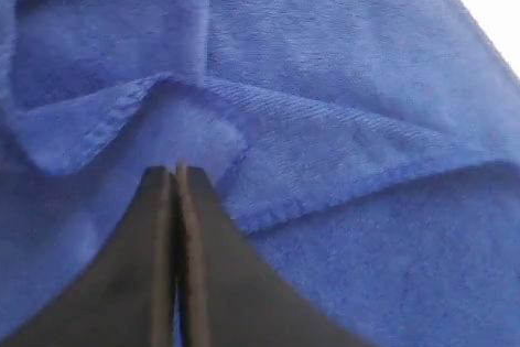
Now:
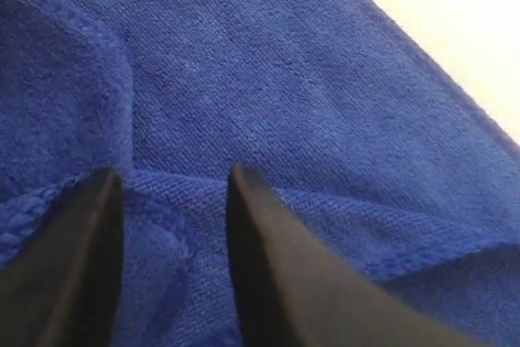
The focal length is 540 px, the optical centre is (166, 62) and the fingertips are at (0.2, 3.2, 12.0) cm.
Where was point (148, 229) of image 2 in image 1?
[215, 122]
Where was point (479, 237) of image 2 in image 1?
[480, 154]
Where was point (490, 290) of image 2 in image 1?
[483, 198]
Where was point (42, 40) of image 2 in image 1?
out of view
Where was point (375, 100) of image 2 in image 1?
[409, 36]
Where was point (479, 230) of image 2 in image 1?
[481, 149]
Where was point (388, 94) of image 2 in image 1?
[421, 31]
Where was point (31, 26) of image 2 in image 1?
out of view
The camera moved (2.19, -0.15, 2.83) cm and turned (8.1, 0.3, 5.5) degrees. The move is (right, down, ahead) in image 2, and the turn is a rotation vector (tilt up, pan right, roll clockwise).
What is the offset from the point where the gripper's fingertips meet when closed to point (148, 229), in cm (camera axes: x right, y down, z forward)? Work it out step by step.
In image 1: (215, 122)
Lens distortion: small
Without the rotation = (215, 122) rotated by (-8.1, -0.3, -5.5) degrees = (223, 196)
Disparity in x = 223 − 148 = 75 px
Pixels from centre = 223 − 166 = 57 px
Depth = (focal length × move right − pixels from centre × move ahead) ÷ disparity = (540 × 2.19 − 57 × 2.83) ÷ 75 = (1182.6 − 161.31) ÷ 75 = 1021.29 ÷ 75 = 13.6 cm
Right of the camera = (x − centre x) × depth ÷ focal length = (148 − 166) × 13.6 ÷ 540 = -0.5 cm
Down from the camera = (y − centre y) × depth ÷ focal length = (229 − 62) × 13.6 ÷ 540 = 4.2 cm
Offset = (right, down, depth) − fingertips = (-0.5, 4.2, 13.6) − (0.2, 3.2, 12.0) = (-0.7, 1.0, 1.6) cm
Between the fingers? maybe
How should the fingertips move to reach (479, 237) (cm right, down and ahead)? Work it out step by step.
In image 1: (480, 154)
Lens distortion: small
Without the rotation = (480, 154) rotated by (-8.1, -0.3, -5.5) degrees = (497, 203)
Disparity in y = 203 − 237 = -34 px
Pixels from centre = 203 − 62 = 141 px
Depth = (focal length × move down − pixels from centre × move ahead) ÷ disparity = (540 × (-0.15) − 141 × 2.83) ÷ (-34) = (-81 − 399.03) ÷ (-34) = -480.03 ÷ (-34) = 14.1 cm
Right of the camera = (x − centre x) × depth ÷ focal length = (479 − 166) × 14.1 ÷ 540 = 8.2 cm
Down from the camera = (y − centre y) × depth ÷ focal length = (237 − 62) × 14.1 ÷ 540 = 4.6 cm
Offset = (right, down, depth) − fingertips = (8.2, 4.6, 14.1) − (0.2, 3.2, 12.0) = (8.0, 1.4, 2.1) cm
Between the fingers? no
